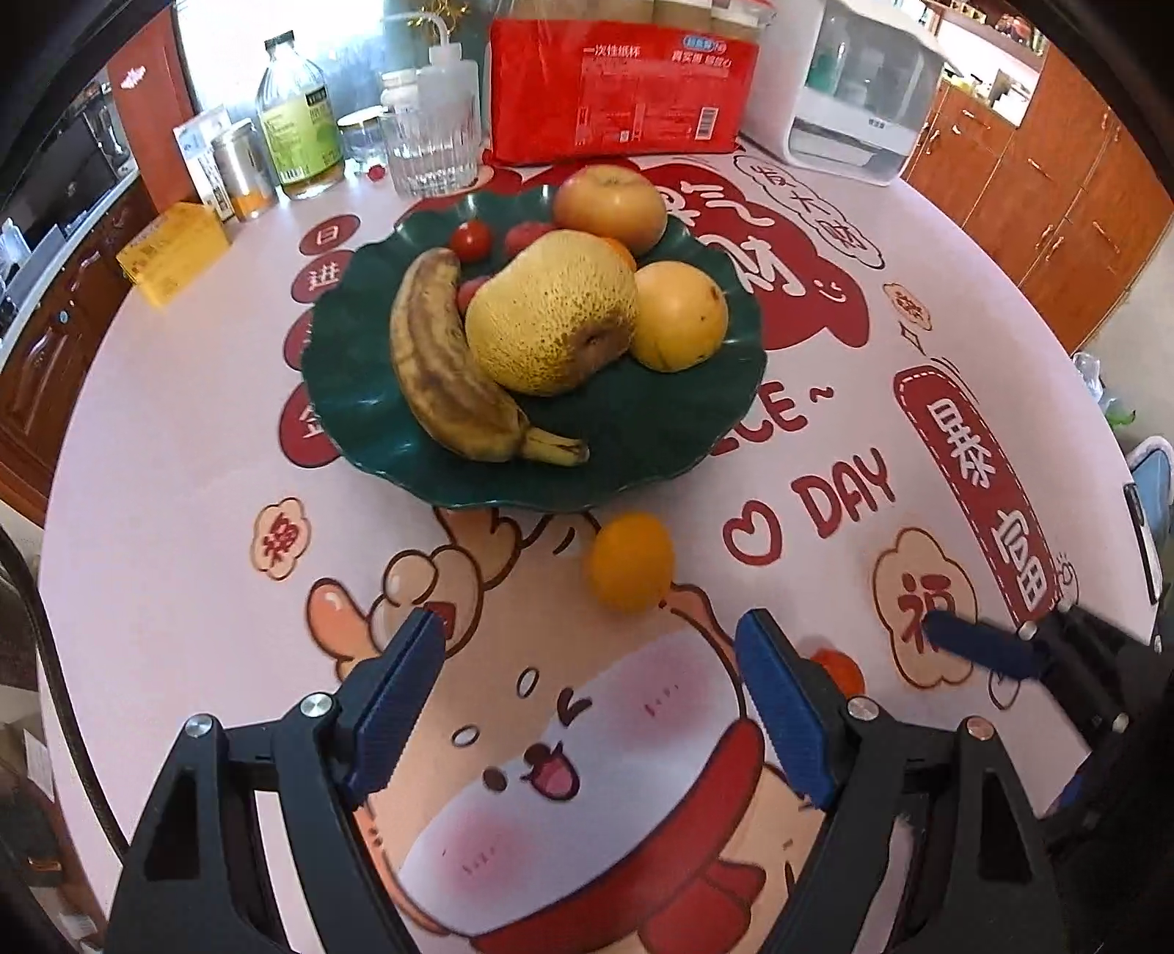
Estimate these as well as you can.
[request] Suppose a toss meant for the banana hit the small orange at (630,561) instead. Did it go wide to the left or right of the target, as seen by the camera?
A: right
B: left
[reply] A: right
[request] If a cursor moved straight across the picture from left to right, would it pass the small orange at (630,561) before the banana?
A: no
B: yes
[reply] A: no
